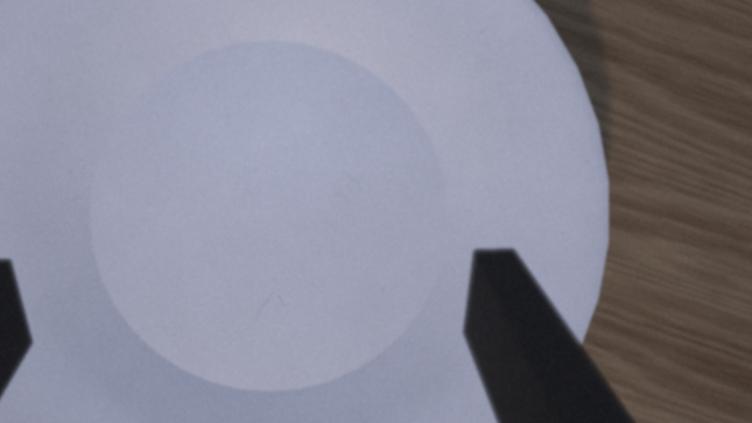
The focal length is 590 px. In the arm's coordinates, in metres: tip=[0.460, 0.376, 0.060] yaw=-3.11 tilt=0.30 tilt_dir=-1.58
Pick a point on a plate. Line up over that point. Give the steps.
Plate: at (259, 170)
Where the gripper would land: (266, 210)
Error right in the image ~ -0.002 m
Error up in the image ~ 0.012 m
Image right, in the arm's axes = (cos(yaw), sin(yaw)) = (cos(-3.11), sin(-3.11)) = (-1.000, -0.032)
Image up, in the arm's axes = (-sin(yaw), cos(yaw)) = (0.032, -1.000)
Move = error right * image right + error up * image up = -0.002 * (-1.000, -0.032) + 0.012 * (0.032, -1.000) = (0.002, -0.012) m
Target = tip + move = (0.460, 0.376) + (0.002, -0.012) = (0.462, 0.364) m
Length of the move = sqrt(0.002**2 + (-0.012)**2) = 0.012 m
Lined up to begin with (within 0.02 m)? 0.012 < 0.02, so yes
